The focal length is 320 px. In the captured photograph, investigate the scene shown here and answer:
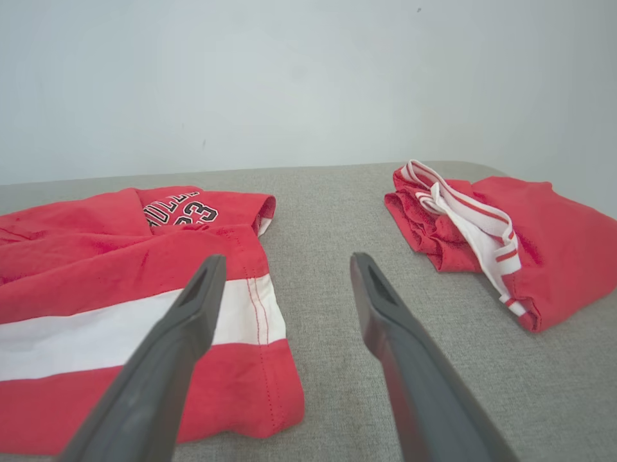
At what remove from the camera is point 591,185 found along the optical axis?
2.300ft

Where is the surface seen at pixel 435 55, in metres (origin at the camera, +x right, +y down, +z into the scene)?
(0.218, -0.302, 0.566)

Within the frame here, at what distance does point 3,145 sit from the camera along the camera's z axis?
1.926ft

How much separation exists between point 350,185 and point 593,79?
0.57m

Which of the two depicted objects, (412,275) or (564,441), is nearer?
(564,441)

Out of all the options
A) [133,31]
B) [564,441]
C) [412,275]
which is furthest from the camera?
[133,31]

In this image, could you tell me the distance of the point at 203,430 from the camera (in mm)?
145

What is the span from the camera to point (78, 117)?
57.7cm

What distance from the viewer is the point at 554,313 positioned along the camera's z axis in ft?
0.66

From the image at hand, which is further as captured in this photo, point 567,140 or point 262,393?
point 567,140

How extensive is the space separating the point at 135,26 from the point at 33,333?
0.54 m

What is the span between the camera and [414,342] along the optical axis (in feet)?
0.24

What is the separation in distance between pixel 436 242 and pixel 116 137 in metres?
0.61

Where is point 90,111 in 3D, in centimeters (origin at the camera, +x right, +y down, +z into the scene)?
(-40.2, -22.0, 57.4)

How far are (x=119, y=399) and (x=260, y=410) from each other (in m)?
0.10

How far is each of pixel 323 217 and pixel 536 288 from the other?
18.1 centimetres

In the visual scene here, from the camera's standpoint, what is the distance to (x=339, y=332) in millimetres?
199

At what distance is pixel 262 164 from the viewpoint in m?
0.64

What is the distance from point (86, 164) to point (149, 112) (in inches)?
6.90

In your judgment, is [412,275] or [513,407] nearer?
[513,407]

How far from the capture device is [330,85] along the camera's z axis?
58.0 centimetres

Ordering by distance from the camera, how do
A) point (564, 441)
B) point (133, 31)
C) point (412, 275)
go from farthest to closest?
point (133, 31) → point (412, 275) → point (564, 441)

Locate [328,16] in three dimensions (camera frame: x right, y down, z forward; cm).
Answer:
(3.2, -34.7, 53.1)
